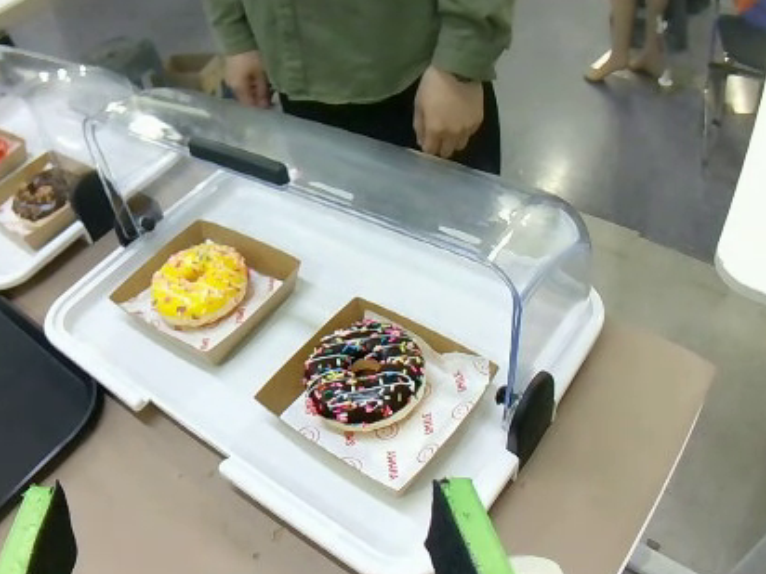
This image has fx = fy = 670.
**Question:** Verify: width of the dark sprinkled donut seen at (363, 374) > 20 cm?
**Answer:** No.

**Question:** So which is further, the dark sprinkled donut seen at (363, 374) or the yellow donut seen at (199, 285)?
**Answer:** yellow donut

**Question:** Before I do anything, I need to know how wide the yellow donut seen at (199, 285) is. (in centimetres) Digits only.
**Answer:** 9.3

